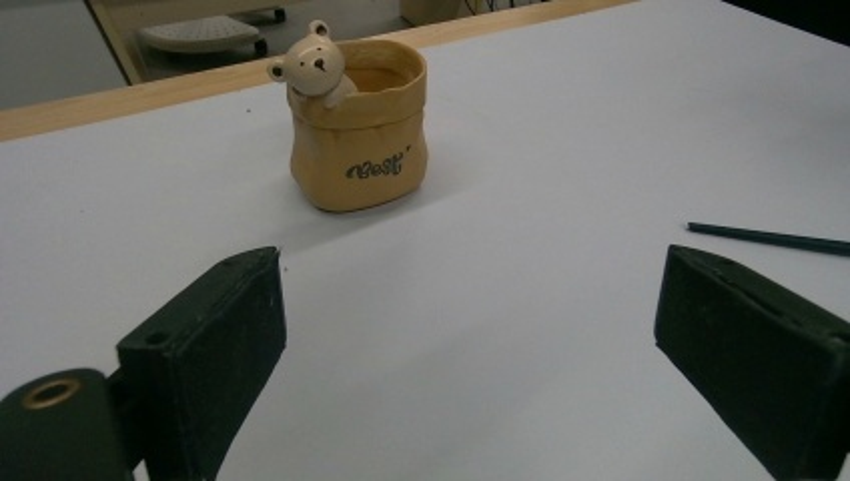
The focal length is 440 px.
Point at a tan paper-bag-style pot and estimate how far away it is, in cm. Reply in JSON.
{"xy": [357, 145], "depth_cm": 23.2}
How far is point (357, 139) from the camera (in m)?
0.230
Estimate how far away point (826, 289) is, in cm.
23.8
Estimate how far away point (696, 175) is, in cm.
30.5
